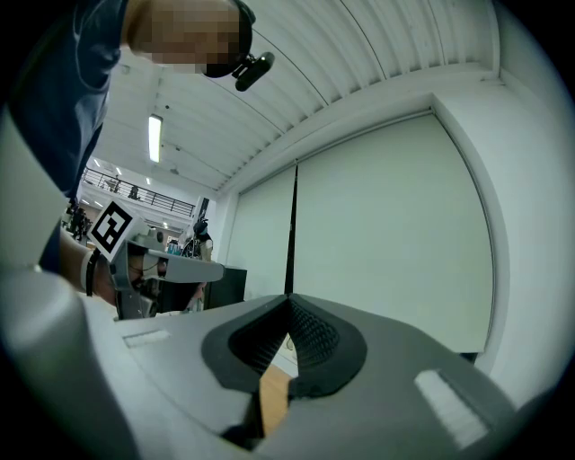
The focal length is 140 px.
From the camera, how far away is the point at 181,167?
7.882 feet

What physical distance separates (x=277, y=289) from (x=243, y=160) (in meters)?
2.286

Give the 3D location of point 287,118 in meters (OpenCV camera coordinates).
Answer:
(-0.038, -1.421, 1.465)

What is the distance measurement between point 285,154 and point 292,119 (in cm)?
47.5

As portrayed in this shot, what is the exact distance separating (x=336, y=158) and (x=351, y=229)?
2.734 ft

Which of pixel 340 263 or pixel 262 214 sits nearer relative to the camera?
pixel 340 263

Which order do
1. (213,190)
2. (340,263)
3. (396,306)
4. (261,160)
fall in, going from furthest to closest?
(213,190)
(261,160)
(340,263)
(396,306)

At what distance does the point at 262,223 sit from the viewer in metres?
2.001

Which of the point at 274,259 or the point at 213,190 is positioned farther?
the point at 213,190

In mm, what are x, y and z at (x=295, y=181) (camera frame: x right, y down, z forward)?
(56, -607, 1719)

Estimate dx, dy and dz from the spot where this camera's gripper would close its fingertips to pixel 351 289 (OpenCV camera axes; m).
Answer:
(0.490, 0.436, 0.862)

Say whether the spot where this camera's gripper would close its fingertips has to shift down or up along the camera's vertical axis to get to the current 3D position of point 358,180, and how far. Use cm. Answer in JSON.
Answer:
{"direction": "up", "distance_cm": 49.7}

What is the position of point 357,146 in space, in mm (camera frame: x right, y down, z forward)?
(691, -850, 1207)

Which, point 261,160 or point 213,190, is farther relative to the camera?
point 213,190

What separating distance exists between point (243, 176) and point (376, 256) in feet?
8.162

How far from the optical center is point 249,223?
230.1cm

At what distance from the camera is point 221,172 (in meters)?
2.651

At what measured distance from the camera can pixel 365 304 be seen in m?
0.863

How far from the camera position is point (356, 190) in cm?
113.7

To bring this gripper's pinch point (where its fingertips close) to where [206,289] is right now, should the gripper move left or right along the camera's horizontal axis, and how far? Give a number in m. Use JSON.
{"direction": "left", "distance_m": 0.742}

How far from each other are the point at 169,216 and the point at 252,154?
23.917 ft

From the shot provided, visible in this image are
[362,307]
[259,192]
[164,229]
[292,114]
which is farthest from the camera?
[164,229]

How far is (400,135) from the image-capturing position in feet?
2.925

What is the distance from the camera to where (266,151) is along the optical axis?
1949 millimetres

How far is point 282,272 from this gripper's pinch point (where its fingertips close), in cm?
145.2

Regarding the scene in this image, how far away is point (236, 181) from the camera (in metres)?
2.617

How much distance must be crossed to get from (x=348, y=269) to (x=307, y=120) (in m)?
1.757
